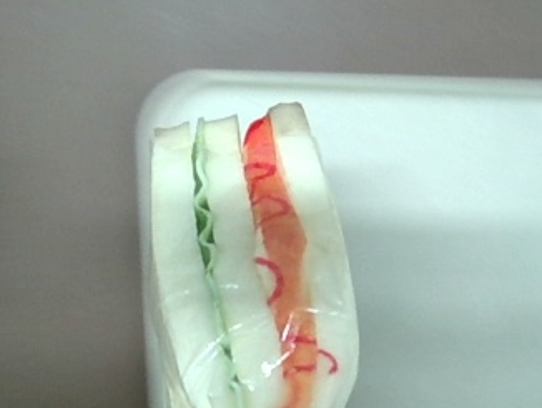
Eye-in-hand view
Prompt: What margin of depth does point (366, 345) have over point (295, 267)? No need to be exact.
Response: Approx. 19 centimetres.

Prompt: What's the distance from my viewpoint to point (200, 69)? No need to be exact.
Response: Approx. 34 centimetres.

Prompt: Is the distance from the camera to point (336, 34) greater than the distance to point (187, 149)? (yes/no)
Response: Yes.

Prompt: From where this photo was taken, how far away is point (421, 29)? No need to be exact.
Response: Approx. 33 centimetres.

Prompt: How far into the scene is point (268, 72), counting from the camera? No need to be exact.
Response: Approx. 34 centimetres.

